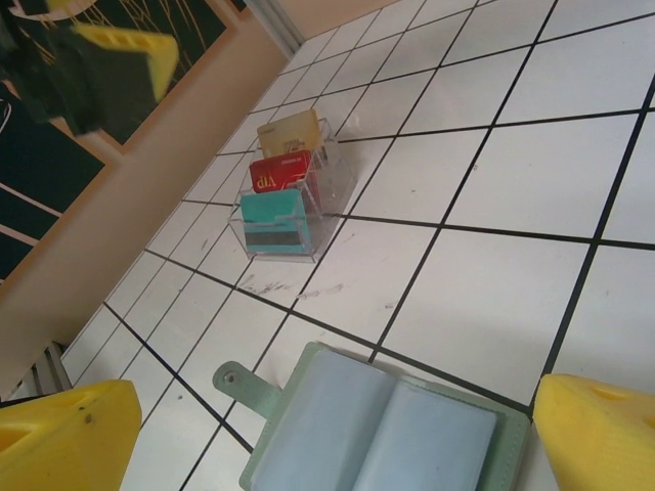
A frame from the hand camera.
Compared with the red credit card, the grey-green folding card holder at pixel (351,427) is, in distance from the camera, closer.
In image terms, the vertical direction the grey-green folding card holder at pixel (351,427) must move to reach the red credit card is up.
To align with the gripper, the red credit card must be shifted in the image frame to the right.
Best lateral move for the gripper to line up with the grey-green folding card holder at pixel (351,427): right.
